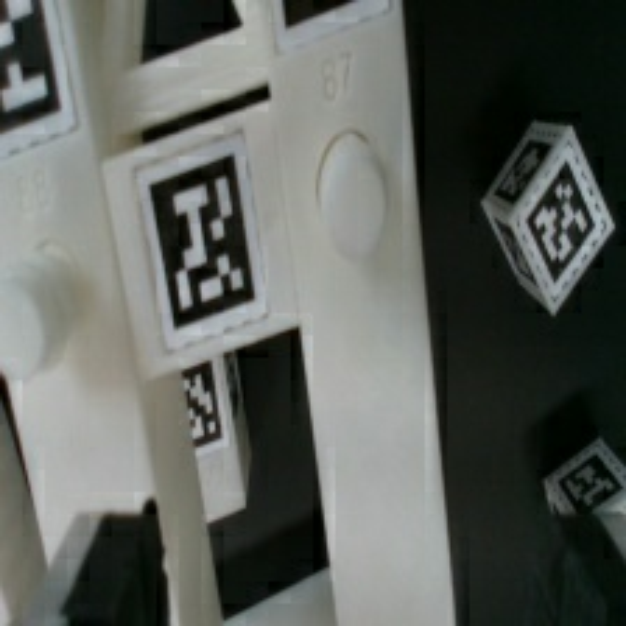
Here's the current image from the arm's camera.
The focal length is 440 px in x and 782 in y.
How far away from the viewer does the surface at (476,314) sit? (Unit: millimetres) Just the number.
213
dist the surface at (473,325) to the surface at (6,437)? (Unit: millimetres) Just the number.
224
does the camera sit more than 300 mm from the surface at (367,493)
Nope.
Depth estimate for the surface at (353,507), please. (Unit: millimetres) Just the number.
113
